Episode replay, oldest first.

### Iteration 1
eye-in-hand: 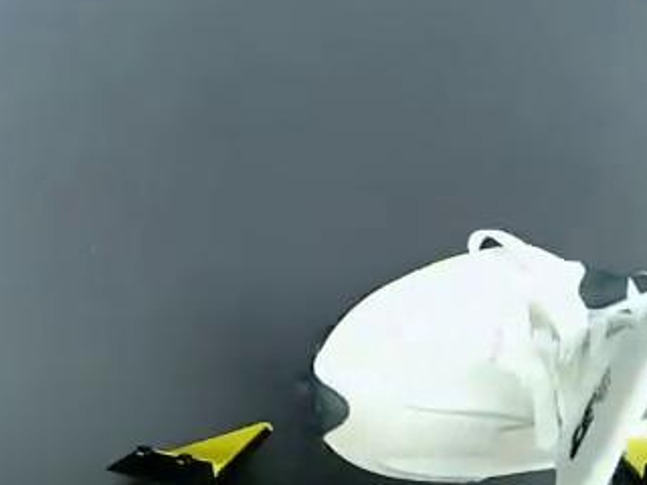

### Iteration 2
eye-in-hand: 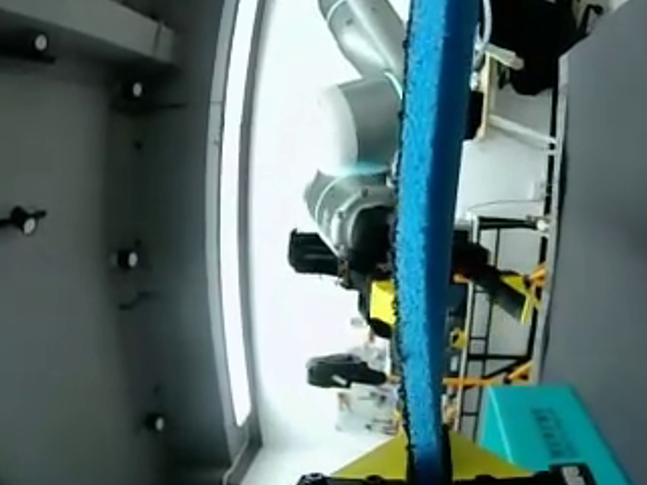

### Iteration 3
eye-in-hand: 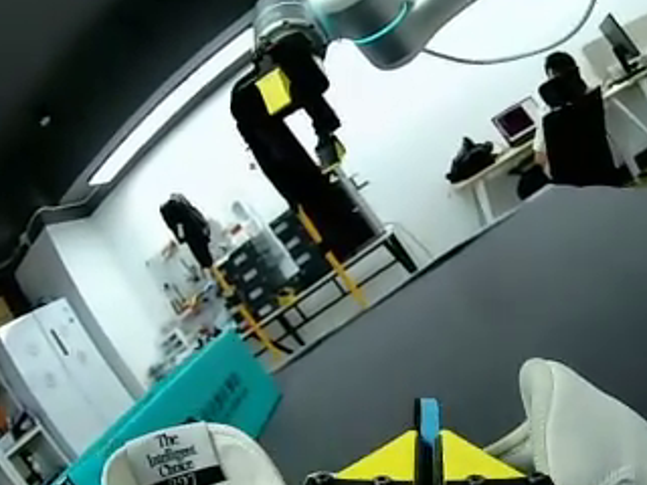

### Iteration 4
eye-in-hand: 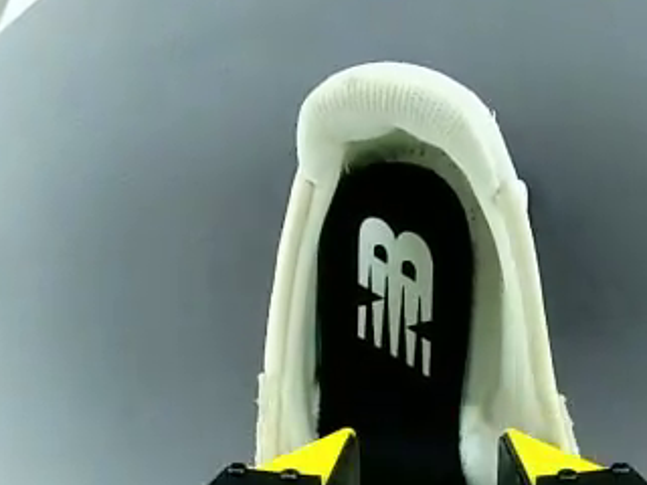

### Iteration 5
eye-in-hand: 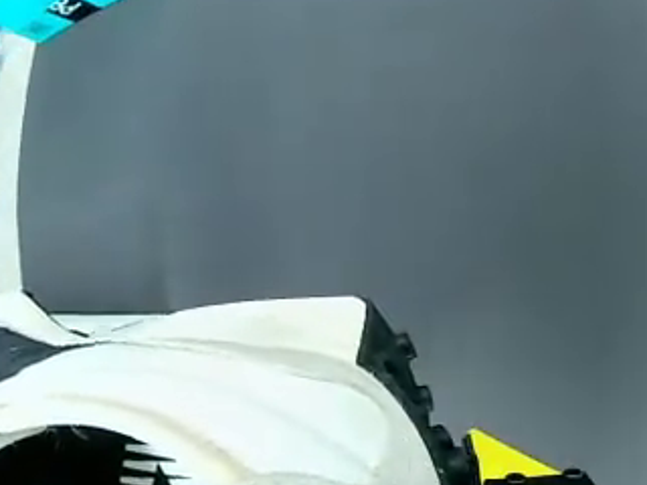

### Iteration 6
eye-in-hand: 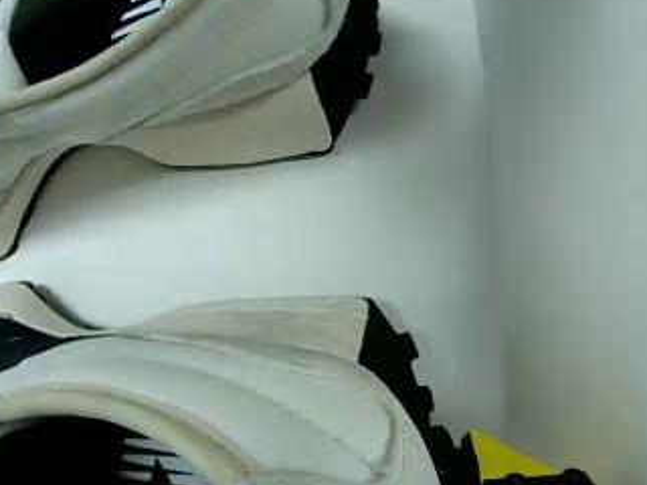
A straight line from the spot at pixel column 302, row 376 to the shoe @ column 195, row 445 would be 2.8 centimeters long.
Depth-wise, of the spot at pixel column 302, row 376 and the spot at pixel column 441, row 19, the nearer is the spot at pixel column 302, row 376.
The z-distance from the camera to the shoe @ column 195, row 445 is 6.9 centimeters.
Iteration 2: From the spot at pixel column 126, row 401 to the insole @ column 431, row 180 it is 369.3 centimeters.
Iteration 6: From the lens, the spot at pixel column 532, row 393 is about 11.3 centimeters away.
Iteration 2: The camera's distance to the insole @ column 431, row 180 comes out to 5.9 centimeters.
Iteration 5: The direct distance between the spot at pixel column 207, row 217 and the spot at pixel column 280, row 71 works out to 16.0 centimeters.
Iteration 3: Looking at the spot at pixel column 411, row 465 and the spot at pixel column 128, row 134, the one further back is the spot at pixel column 128, row 134.
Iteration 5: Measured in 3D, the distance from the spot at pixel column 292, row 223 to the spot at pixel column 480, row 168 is 17.8 centimeters.
